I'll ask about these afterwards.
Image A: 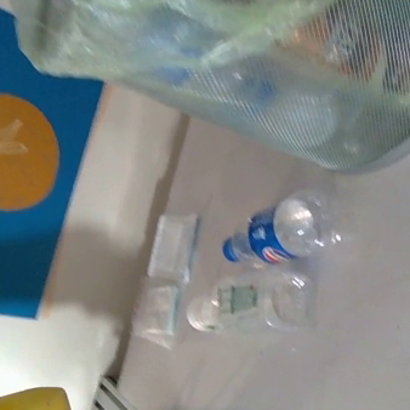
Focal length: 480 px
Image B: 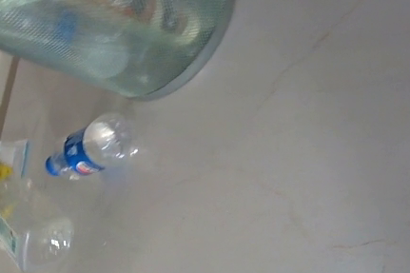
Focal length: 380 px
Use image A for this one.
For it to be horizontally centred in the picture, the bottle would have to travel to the left.
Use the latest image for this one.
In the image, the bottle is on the left.
